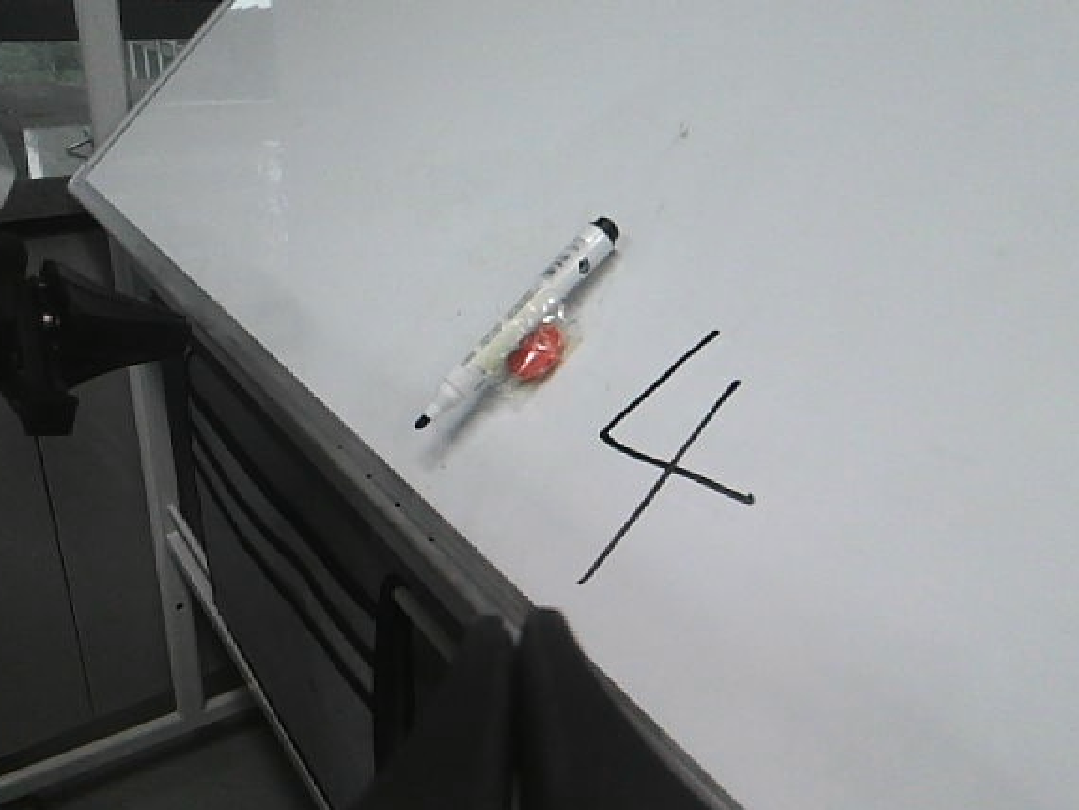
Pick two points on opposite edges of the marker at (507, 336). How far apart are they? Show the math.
Real size ~ 12.9 cm
Opposite edges: (422, 428), (613, 223)
Size in pixels = sqrt((613 - 422)**2 + (428 - 223)**2) = 280 px
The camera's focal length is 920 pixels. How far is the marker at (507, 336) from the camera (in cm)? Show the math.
Depth = focal length * real size / size in pixels = 920 * 12.9 / 280 = 42.4 cm
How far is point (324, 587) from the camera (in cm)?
64.5
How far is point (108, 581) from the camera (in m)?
1.217
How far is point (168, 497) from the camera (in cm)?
116.8
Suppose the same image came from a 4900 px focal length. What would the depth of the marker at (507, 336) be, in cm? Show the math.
Depth = focal length * real size / size in pixels = 4900 * 12.9 / 280 = 225.8 cm
